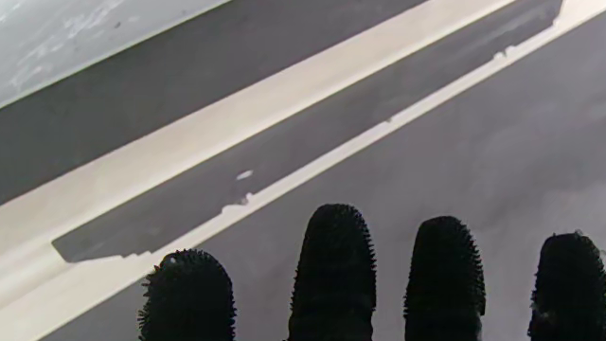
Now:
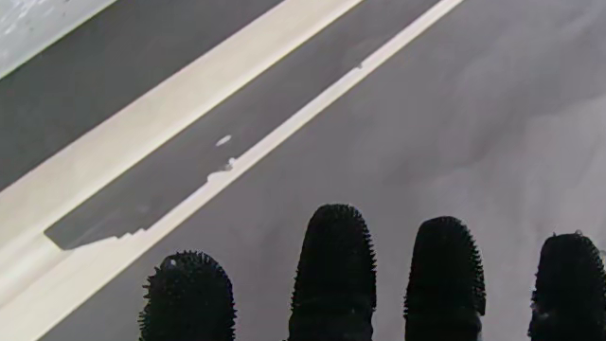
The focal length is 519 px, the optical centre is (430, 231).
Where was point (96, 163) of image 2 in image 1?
[115, 181]
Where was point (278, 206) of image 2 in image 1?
[287, 246]
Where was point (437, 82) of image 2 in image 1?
[462, 145]
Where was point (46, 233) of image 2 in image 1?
[54, 243]
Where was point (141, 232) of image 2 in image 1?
[147, 254]
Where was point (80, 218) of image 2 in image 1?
[90, 232]
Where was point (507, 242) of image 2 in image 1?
[510, 312]
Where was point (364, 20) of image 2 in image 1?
[399, 77]
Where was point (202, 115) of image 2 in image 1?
[227, 148]
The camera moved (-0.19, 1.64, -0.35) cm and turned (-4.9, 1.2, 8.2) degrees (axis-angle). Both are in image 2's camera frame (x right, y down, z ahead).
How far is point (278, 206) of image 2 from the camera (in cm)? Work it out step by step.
Same point in image 1: (287, 246)
Lens distortion: small
Corrected for the turn = (287, 246) rotated by (4.9, -1.2, -8.2) degrees = (276, 223)
Parallax in y = 223 − 206 = 17 px
Pixels from centre = 223 − 231 = -8 px
Depth = (focal length × move down − pixels from centre × move ahead) ÷ parallax = (519 × 1.64 − (-8) × (-0.35)) ÷ 17 = (851.16 − 2.8) ÷ 17 = 848.36 ÷ 17 = 49.9 cm
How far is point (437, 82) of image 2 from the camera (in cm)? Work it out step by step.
Same point in image 1: (462, 145)
Lens distortion: small
Corrected for the turn = (462, 145) rotated by (4.9, -1.2, -8.2) degrees = (436, 96)
Parallax in y = 96 − 82 = 14 px
Pixels from centre = 96 − 231 = -135 px
Depth = (focal length × move down − pixels from centre × move ahead) ÷ parallax = (519 × 1.64 − (-135) × (-0.35)) ÷ 14 = (851.16 − 47.25) ÷ 14 = 803.91 ÷ 14 = 57.4 cm
